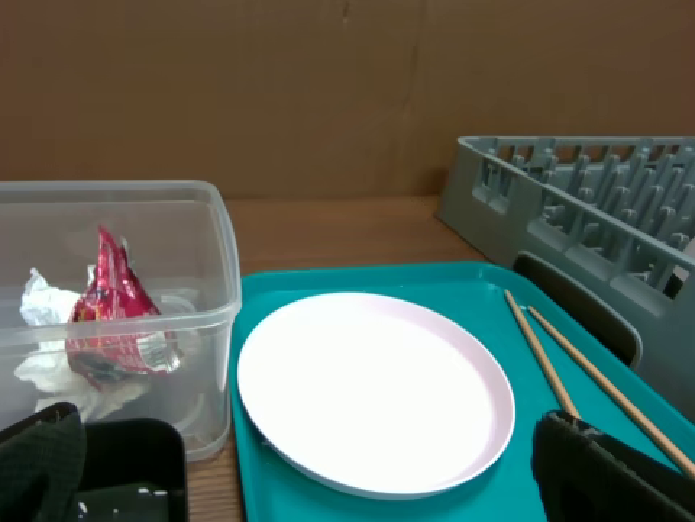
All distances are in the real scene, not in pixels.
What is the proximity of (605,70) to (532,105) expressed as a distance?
0.120m

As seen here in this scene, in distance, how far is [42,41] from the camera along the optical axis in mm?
453

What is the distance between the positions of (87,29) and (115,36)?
1.04 inches

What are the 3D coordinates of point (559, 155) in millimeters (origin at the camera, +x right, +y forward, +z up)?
(301, 694, 150)

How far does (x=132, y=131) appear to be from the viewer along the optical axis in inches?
20.66

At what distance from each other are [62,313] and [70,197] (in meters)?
0.096

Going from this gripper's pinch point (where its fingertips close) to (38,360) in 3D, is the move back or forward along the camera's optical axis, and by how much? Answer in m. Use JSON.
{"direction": "forward", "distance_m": 0.110}

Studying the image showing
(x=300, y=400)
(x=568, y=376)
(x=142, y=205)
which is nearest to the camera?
(x=300, y=400)

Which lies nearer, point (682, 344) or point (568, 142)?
point (682, 344)

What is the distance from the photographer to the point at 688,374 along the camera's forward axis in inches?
14.17

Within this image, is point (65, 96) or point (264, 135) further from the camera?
point (264, 135)

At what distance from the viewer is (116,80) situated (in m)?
0.493

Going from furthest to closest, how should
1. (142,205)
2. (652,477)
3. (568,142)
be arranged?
(568,142) > (142,205) > (652,477)

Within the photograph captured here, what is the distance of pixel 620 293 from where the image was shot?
0.411 metres

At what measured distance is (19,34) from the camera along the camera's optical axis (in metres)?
0.444

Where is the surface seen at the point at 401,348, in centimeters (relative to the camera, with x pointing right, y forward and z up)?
(4.1, 37.1, -6.8)

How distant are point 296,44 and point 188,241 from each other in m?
0.290

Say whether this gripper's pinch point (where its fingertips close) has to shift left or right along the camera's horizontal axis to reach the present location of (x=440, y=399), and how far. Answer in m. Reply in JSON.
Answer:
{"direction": "right", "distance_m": 0.072}

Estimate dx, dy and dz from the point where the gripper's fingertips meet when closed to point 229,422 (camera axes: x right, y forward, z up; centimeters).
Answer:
(-6.3, 18.4, -6.3)

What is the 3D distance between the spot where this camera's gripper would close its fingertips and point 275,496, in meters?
0.191

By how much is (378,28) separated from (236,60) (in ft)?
0.562

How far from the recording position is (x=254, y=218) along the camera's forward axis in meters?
0.565

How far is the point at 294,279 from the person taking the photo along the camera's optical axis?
43.0 cm

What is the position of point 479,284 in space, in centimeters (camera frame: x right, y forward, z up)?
(13.2, 48.4, -2.4)

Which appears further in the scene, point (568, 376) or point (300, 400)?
point (568, 376)

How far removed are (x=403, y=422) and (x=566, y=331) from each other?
19.7 cm

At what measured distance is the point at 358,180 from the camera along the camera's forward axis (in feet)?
2.141
